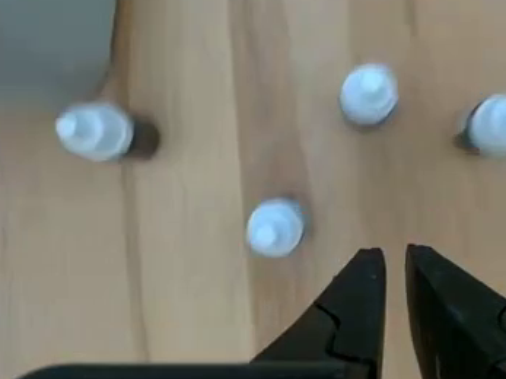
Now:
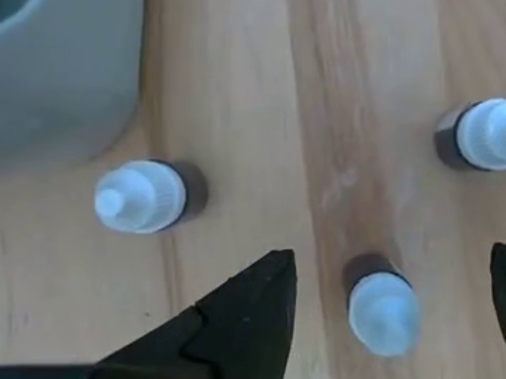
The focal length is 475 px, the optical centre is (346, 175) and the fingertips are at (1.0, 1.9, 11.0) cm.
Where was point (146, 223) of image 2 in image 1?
[97, 147]
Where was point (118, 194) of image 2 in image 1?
[71, 119]
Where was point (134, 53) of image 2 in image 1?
[107, 25]
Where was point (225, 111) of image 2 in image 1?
[176, 77]
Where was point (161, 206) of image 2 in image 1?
[108, 135]
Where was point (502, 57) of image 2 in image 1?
[399, 43]
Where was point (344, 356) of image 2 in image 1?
[261, 276]
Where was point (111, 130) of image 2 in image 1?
[86, 85]
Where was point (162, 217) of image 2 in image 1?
[111, 145]
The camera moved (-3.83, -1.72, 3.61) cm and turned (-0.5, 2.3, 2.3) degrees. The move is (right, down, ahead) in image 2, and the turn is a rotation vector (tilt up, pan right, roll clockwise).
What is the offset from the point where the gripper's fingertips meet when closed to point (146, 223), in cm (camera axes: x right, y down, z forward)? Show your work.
Match in image 1: (97, 147)
Lens distortion: small
Without the rotation = (97, 147) rotated by (0.5, -2.3, -2.3) degrees = (71, 153)
Disparity in x = 71 - 146 = -75 px
Pixels from centre = 71 - 346 = -275 px
Depth = (focal length × move right - pixels from centre × move ahead) / disparity = (475 × (-3.83) - (-275) × 3.61) / (-75) = (-1819.25 - (-992.75)) / (-75) = -826.5 / (-75) = 11.0 cm
Right of the camera = (x - centre x) × depth / focal length = (146 - 346) × 11.0 / 475 = -4.6 cm
Down from the camera = (y - centre y) × depth / focal length = (223 - 175) × 11.0 / 475 = 1.1 cm
Offset = (right, down, depth) - fingertips = (-4.6, 1.1, 11.0) - (1.0, 1.9, 11.0) = (-5.6, -0.8, 0.0) cm
Between the fingers? no
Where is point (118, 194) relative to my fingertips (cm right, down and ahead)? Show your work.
Match in image 1: (71, 119)
Lens distortion: small
Without the rotation = (71, 119) rotated by (0.5, -2.3, -2.3) degrees = (42, 125)
Disparity in x = 42 - 118 = -76 px
Pixels from centre = 42 - 346 = -304 px
Depth = (focal length × move right - pixels from centre × move ahead) / disparity = (475 × (-3.83) - (-304) × 3.61) / (-76) = (-1819.25 - (-1097.44)) / (-76) = -721.81 / (-76) = 9.5 cm
Right of the camera = (x - centre x) × depth / focal length = (118 - 346) × 9.5 / 475 = -4.6 cm
Down from the camera = (y - centre y) × depth / focal length = (194 - 175) × 9.5 / 475 = 0.4 cm
Offset = (right, down, depth) - fingertips = (-4.6, 0.4, 9.5) - (1.0, 1.9, 11.0) = (-5.6, -1.5, -1.5) cm
Between the fingers? no
